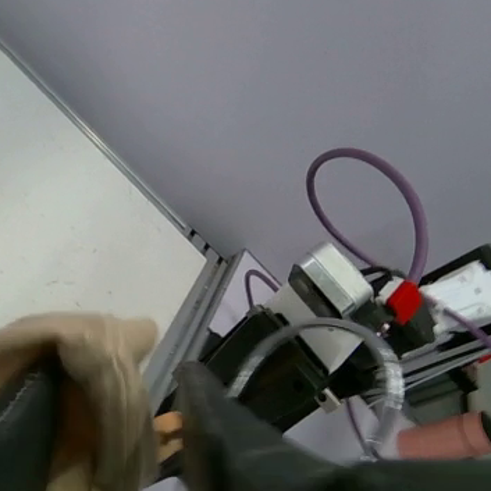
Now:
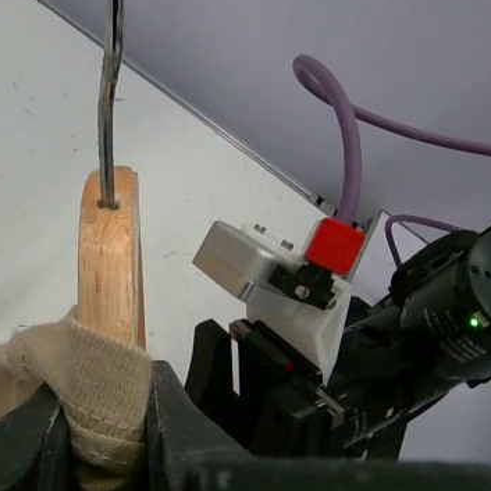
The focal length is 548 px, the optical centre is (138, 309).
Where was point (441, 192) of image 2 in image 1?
[295, 242]
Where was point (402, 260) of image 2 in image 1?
[254, 303]
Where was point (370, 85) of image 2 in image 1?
[249, 139]
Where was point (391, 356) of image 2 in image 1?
moved
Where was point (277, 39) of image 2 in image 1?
[173, 78]
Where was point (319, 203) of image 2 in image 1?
[191, 236]
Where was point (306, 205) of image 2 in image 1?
[179, 236]
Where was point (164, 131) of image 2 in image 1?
[56, 149]
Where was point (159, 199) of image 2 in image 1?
[45, 223]
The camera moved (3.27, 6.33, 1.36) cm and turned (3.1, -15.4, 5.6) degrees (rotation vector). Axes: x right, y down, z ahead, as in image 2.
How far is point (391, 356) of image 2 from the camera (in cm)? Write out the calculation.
Same point in image 1: it moved, so can't triangulate
Depth ≈ 28.1 cm
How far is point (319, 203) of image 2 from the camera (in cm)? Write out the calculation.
Same point in image 1: (191, 236)
Lens distortion: small
With the camera's turn undone = (191, 236) rotated by (-3.1, 15.4, -5.6) degrees = (340, 250)
Shift in y = 250 - 203 = 47 px
Pixels from centre = 250 - 309 = -59 px
Depth = (focal length × move down - pixels from centre × move ahead) / shift = (548 × 6.33 - (-59) × 1.36) / 47 = (3468.84 - (-80.24)) / 47 = 3549.08 / 47 = 75.5 cm
